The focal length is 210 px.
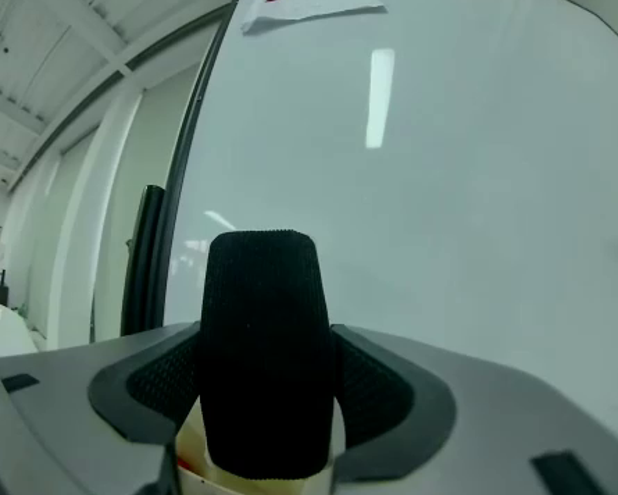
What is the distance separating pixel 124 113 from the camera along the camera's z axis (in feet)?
3.205

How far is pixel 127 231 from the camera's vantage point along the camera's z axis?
877 mm

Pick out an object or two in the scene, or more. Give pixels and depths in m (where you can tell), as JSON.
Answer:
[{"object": "eraser", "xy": [263, 333], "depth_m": 0.087}, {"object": "whiteboard", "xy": [475, 166]}]

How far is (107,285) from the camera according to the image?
85.2 cm

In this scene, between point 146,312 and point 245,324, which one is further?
point 146,312

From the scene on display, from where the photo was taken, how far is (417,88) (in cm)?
13.3

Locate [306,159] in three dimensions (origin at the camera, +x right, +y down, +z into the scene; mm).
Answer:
(-1, -60, 136)

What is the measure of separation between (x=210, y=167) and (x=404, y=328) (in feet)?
0.572

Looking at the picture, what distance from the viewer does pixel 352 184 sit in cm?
12.7

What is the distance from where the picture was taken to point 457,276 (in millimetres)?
107

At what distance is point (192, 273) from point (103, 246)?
1.359 meters

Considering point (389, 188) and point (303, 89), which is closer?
point (389, 188)

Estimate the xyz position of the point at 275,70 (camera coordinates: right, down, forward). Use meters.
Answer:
(-0.027, -0.176, 0.164)

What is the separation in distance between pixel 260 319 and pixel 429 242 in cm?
9.7

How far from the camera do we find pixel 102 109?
1.099 metres

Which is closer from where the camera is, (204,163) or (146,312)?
(146,312)

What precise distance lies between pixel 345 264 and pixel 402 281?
32mm

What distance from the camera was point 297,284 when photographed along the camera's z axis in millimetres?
97
